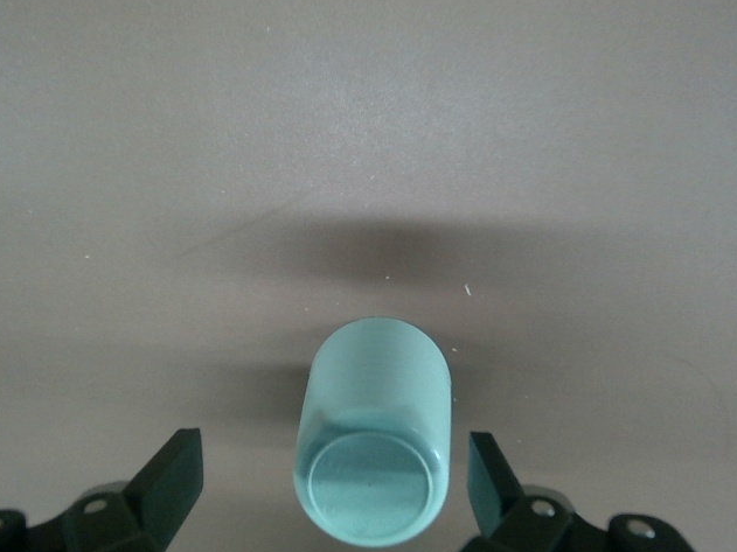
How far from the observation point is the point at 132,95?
217mm

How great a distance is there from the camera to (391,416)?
0.507 feet

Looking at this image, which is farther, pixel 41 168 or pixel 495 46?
pixel 41 168

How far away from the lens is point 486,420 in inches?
9.39

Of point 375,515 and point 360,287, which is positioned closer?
point 375,515

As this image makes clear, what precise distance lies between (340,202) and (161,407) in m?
0.152

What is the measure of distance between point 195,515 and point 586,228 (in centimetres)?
26.8

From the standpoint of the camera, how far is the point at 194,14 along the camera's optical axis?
0.680ft

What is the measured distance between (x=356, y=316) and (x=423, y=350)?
39 millimetres

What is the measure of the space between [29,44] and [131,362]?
16.4 centimetres

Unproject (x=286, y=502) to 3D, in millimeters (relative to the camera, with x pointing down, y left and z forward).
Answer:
(130, 47, 257)

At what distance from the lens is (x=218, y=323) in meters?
0.237

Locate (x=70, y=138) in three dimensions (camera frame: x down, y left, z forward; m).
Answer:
(-0.068, 0.148, 0.223)

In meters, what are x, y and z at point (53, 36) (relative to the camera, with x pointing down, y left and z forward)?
(-0.114, 0.150, 0.214)

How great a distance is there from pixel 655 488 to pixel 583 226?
0.149 metres

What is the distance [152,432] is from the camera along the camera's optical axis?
9.98 inches

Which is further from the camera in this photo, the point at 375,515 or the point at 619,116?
the point at 619,116

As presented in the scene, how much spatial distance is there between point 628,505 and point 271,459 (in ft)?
0.649

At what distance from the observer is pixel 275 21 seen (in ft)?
0.674

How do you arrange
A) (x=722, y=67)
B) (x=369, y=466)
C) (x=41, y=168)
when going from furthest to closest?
(x=41, y=168), (x=722, y=67), (x=369, y=466)

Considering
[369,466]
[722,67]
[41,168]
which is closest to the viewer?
[369,466]

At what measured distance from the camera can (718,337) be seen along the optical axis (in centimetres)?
22.1

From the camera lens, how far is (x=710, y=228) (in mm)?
211
